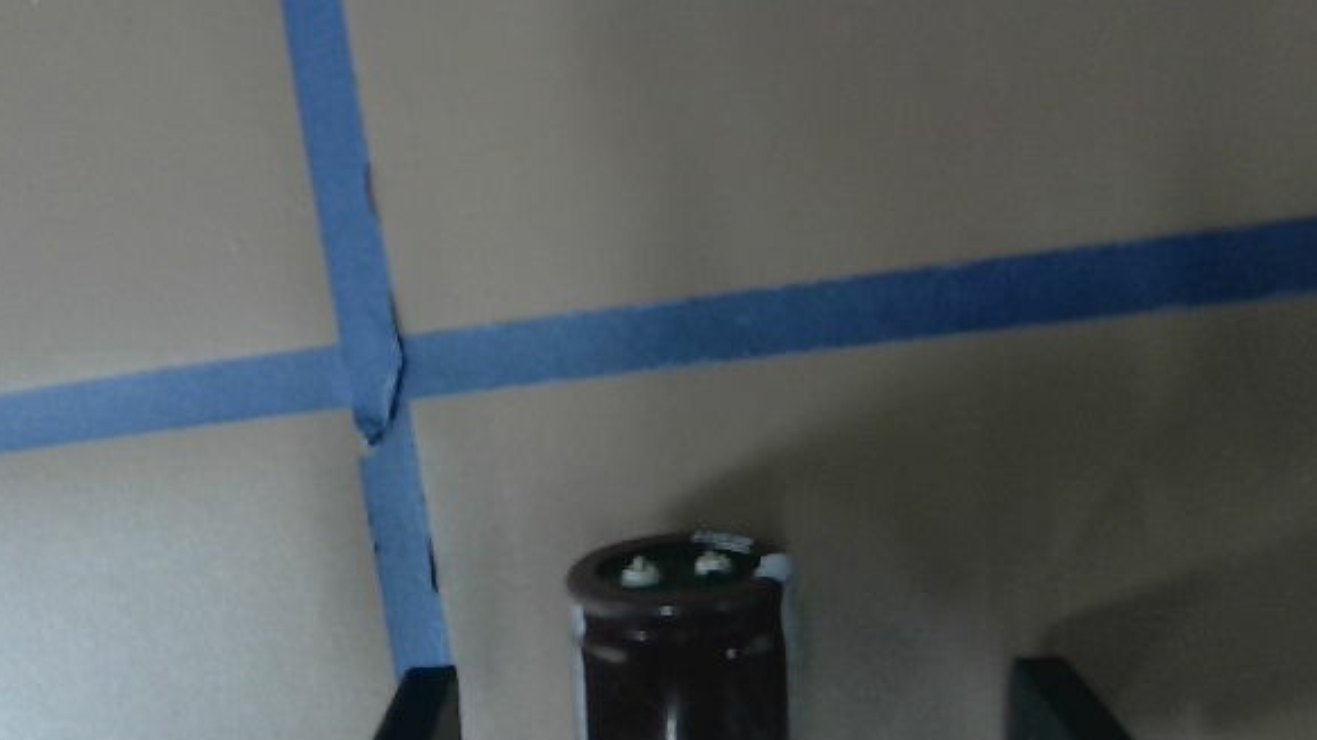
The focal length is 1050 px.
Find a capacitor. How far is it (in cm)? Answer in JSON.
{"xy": [677, 614], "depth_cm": 12.9}
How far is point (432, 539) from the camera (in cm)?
16.4
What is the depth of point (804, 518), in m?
0.15
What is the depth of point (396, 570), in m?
0.17
